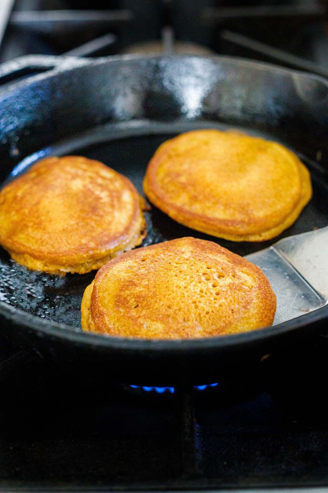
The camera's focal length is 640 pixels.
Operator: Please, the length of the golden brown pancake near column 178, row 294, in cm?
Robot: Probably 10.2 cm.
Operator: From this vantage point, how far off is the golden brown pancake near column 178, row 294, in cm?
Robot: Around 34.5 cm.
